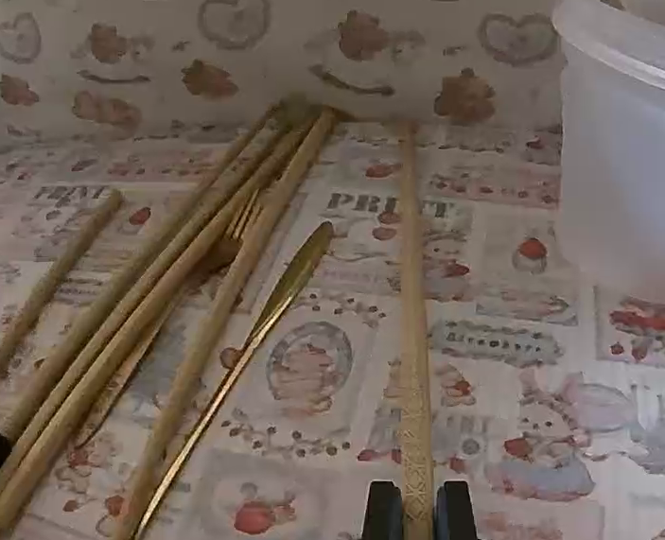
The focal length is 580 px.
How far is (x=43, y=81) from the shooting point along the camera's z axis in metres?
0.30

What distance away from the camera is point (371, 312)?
202 millimetres

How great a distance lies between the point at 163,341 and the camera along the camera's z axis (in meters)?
0.21

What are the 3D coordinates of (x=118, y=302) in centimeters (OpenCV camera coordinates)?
(-8.6, 1.1, 22.3)

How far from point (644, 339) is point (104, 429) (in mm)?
187

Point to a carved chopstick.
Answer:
(411, 373)

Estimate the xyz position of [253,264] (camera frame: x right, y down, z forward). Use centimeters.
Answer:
(-3.1, -0.3, 22.8)

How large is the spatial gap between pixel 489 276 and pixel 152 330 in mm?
126

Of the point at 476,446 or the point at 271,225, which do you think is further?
the point at 271,225

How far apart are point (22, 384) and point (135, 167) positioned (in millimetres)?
140

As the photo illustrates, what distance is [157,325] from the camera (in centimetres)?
20.9

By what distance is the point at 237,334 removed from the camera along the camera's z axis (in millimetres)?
203

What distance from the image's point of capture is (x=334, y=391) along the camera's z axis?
180 mm

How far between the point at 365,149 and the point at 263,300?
0.10 meters

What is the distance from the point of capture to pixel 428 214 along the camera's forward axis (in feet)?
0.78

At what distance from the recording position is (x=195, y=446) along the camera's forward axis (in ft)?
0.56

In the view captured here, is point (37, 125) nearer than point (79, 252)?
No

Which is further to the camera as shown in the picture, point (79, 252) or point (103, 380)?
point (79, 252)
